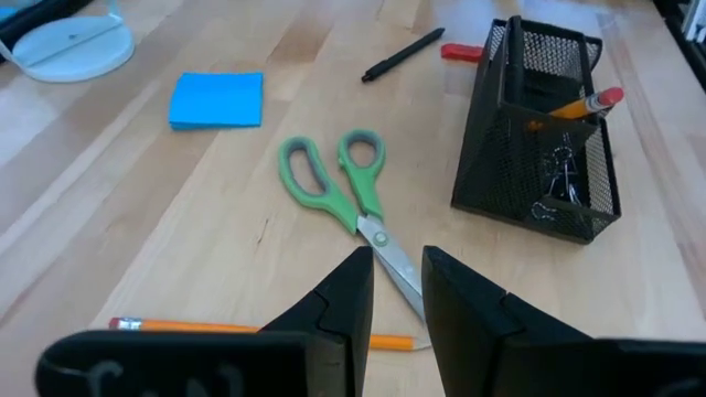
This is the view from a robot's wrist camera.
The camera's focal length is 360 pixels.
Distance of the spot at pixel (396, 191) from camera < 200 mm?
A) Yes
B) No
B)
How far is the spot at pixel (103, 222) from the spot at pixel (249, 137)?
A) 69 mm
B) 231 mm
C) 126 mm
C)
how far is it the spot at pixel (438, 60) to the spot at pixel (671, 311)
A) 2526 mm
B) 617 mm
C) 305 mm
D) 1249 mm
C)
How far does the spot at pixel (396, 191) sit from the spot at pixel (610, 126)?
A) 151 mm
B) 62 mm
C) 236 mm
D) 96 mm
C)
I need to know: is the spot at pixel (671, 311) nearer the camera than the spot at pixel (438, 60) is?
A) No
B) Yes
B)
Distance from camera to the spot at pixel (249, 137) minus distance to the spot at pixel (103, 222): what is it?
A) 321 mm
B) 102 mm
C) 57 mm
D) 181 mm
C)
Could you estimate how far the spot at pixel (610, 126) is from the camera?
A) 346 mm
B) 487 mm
A)
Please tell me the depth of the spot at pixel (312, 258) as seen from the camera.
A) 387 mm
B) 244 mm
B)
